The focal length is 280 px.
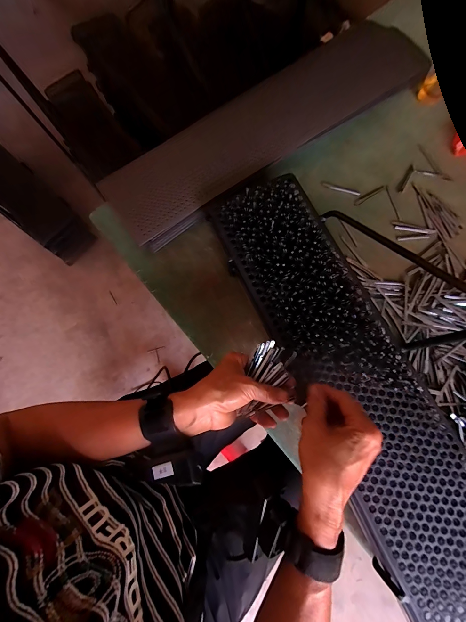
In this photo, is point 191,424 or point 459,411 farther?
point 459,411

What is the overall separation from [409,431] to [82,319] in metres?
1.059

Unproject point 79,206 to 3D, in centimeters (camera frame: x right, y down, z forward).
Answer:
(-70.4, -47.9, 127.9)

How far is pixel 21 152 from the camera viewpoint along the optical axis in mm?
1188

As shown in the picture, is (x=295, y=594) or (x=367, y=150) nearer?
(x=295, y=594)

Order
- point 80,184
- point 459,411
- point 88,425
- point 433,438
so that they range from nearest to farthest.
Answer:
point 88,425 < point 433,438 < point 459,411 < point 80,184

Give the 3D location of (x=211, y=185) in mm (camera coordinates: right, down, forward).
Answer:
(-37, -209, 466)

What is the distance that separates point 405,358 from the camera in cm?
42.2

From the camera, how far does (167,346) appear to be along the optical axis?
100.6 centimetres

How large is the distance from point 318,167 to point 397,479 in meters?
0.495

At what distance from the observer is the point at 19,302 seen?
106.6cm

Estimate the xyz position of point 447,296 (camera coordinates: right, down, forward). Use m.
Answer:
(0.342, -0.023, 0.444)

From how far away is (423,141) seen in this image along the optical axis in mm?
524

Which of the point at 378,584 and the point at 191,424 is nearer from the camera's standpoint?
the point at 191,424

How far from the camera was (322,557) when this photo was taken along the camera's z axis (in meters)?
0.231

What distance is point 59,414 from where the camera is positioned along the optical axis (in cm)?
30.3

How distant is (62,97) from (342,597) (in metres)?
1.919

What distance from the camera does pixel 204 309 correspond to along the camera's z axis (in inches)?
17.58

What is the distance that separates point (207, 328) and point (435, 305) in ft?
1.188

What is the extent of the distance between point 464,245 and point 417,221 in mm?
84

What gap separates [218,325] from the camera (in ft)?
1.442

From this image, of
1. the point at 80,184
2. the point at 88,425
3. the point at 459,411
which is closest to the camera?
the point at 88,425

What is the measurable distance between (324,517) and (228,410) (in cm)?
12.4
